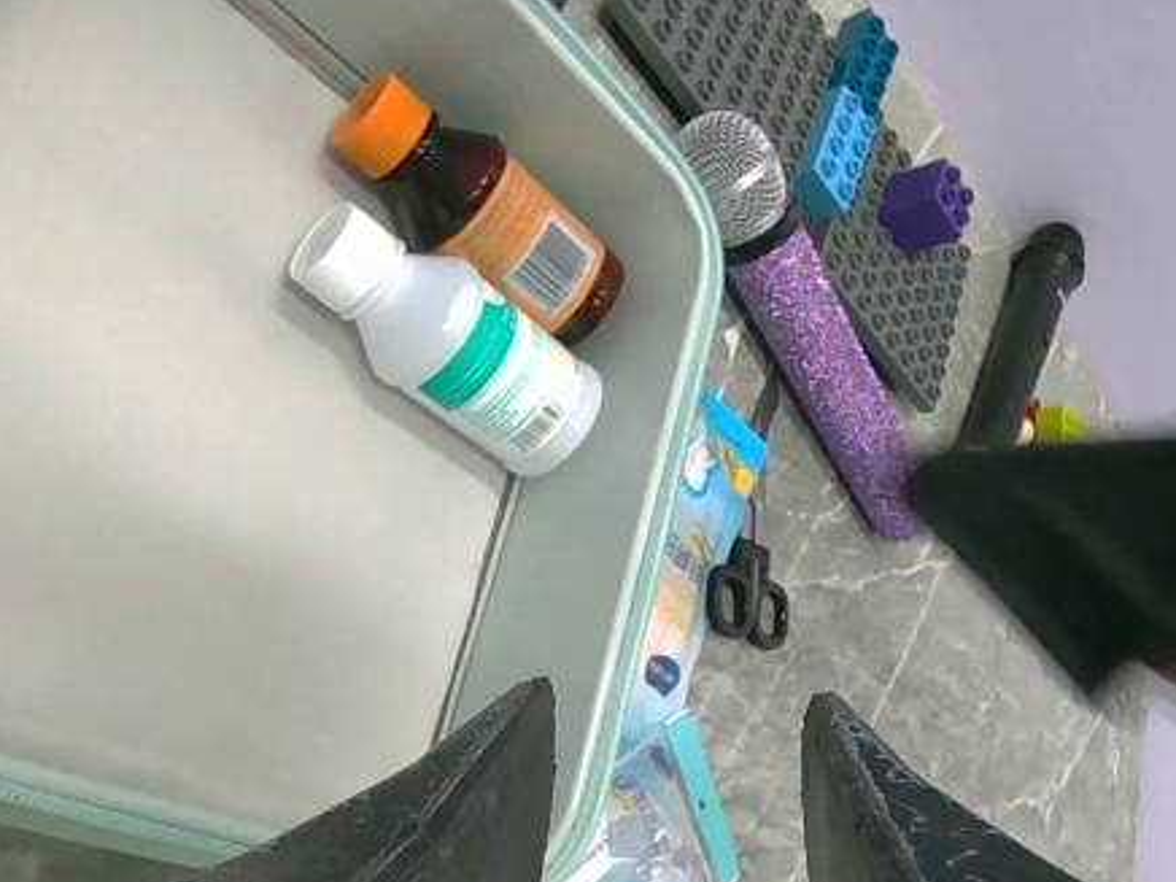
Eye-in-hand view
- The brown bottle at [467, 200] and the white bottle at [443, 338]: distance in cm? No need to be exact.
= 5
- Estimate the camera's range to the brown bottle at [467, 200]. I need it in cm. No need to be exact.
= 33
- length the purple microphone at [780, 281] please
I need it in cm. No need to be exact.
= 24
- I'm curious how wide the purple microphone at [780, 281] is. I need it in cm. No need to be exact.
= 4
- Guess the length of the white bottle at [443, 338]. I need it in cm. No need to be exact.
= 10
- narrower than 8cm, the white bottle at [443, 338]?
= Yes.
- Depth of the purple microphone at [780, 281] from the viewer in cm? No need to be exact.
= 49
